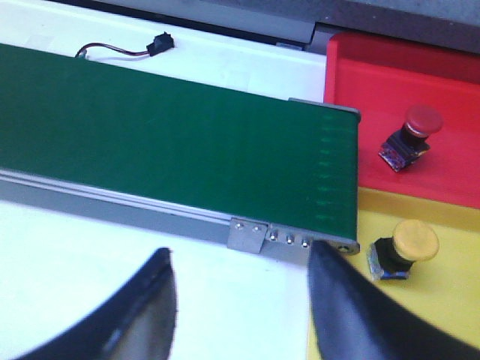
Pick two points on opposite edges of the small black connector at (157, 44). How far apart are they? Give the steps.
Physical span ≈ 3.9 cm
Edge pixels: (147, 49), (173, 38)
Span in the image = √((173 − 147)² + (49 − 38)²) = 28 px
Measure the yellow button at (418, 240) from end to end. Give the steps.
Physical span ≈ 3.7 cm
Edge pixels: (394, 240), (438, 240)
Span in the image = 438 − 394 = 44 px
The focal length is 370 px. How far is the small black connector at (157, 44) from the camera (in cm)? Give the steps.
Depth = focal length × physical span ÷ span in the image = 370 × 3.9 ÷ 28 = 51.5 cm
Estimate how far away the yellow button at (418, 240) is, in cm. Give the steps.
Depth = focal length × physical span ÷ span in the image = 370 × 3.7 ÷ 44 = 31.1 cm
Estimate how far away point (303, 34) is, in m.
0.54
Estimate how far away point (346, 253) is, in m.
0.33
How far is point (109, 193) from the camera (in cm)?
32.2
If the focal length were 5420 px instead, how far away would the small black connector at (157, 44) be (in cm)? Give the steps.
Depth = focal length × physical span ÷ span in the image = 5420 × 3.9 ÷ 28 = 754.9 cm
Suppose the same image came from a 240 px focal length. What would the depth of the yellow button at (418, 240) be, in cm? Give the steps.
Depth = focal length × physical span ÷ span in the image = 240 × 3.7 ÷ 44 = 20.2 cm
